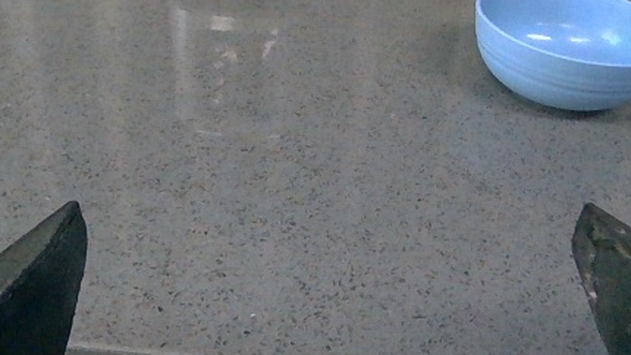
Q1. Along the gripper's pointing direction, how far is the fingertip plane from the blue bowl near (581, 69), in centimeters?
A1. 23.4 cm

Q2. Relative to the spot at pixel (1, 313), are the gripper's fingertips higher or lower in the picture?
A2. higher

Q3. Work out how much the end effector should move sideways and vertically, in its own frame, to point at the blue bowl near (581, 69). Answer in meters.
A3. 0.178 m right / 0.089 m down

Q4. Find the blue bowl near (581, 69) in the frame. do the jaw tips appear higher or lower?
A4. lower

